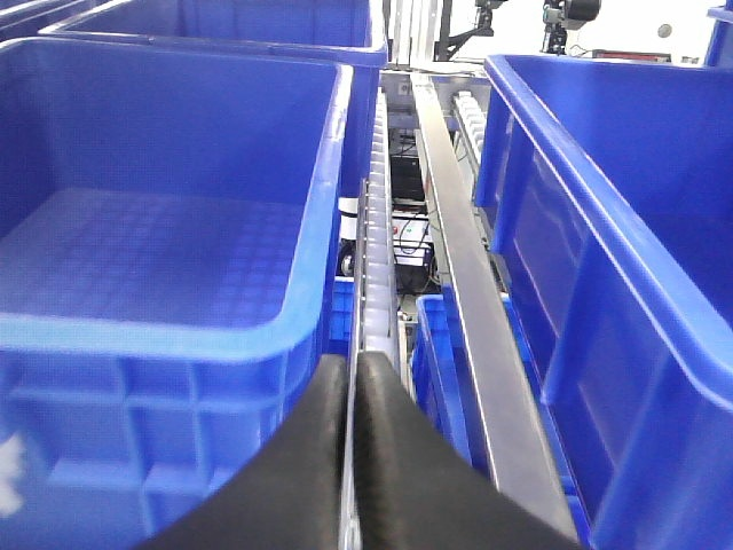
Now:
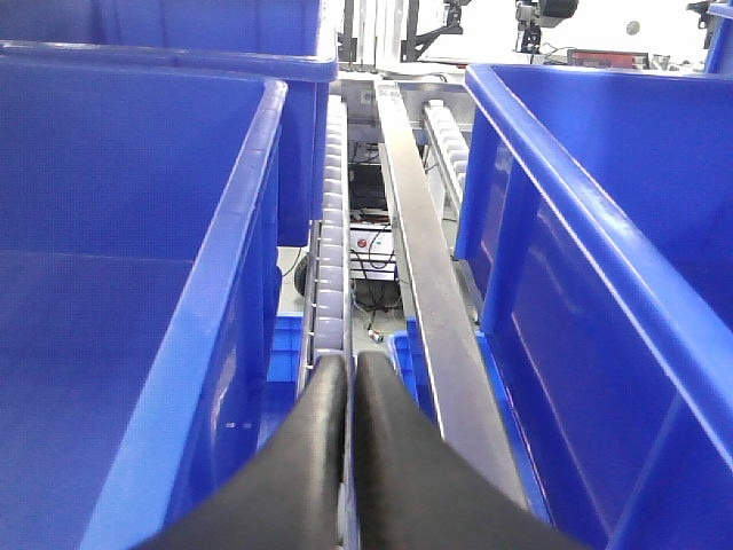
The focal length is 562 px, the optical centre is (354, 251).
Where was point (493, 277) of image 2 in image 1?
[500, 211]
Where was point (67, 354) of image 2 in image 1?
[192, 260]
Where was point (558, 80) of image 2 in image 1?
[555, 65]
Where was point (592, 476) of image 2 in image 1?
[558, 319]
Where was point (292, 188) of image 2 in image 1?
[349, 151]
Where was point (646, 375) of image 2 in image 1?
[585, 238]
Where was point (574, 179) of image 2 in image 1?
[550, 125]
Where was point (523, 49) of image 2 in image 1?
[550, 50]
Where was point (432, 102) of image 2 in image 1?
[461, 93]
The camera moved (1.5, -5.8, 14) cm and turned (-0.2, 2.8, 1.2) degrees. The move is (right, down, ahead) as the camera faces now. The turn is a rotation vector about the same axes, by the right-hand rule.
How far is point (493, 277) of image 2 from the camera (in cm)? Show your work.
Match in image 1: (500, 211)
Lens distortion: small
Corrected for the turn = (500, 211) rotated by (0.2, -2.8, -1.2) degrees = (470, 207)
Parallax in y = 207 − 277 = -70 px
Pixels from centre = 207 − 251 = -44 px
Depth = (focal length × move down − pixels from centre × move ahead) / parallax = (562 × (-5.8) − (-44) × 14) / (-70) = (-3259.6 − (-616)) / (-70) = -2643.6 / (-70) = 37.8 cm
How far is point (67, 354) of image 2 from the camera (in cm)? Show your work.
Match in image 1: (192, 260)
Lens distortion: small
Corrected for the turn = (192, 260) rotated by (0.2, -2.8, -1.2) degrees = (162, 262)
Parallax in x = 162 − 67 = 95 px
Pixels from centre = 162 − 354 = -192 px
Depth = (focal length × move right − pixels from centre × move ahead) / parallax = (562 × 1.5 − (-192) × 14) / 95 = (843 − (-2688)) / 95 = 3531 / 95 = 37.2 cm
